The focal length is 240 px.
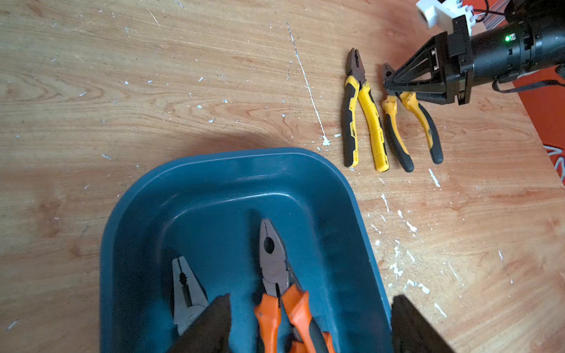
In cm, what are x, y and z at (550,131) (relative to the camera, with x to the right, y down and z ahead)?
(62.6, -9.9, 48.8)

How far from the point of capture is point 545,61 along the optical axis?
8.68 inches

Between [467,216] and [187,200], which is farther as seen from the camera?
[467,216]

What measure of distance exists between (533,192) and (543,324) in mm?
213

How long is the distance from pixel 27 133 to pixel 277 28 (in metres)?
0.27

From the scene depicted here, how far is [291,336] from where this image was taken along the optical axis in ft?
0.66

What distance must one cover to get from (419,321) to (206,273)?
167 mm

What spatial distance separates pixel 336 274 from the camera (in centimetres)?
21.5

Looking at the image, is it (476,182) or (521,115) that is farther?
(521,115)

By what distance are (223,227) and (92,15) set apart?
229 millimetres

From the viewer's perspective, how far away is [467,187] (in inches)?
13.14

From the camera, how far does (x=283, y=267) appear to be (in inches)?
7.63

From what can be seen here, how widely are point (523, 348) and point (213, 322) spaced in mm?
402

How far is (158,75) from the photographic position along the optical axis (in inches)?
9.69

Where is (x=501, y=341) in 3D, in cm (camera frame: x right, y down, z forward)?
(26.3, 18.6, 26.2)

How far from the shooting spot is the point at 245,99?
0.876ft

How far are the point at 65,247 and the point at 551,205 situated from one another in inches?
26.93

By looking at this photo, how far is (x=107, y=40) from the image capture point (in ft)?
0.80

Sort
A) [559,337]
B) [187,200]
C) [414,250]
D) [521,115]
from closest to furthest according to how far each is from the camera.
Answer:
1. [187,200]
2. [414,250]
3. [559,337]
4. [521,115]

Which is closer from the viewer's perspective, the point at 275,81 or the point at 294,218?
the point at 294,218

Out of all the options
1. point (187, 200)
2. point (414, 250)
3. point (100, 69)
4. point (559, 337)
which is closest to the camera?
point (187, 200)

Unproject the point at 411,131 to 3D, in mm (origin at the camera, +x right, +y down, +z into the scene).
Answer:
(194, -63, 336)

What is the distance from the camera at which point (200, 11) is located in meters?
0.29
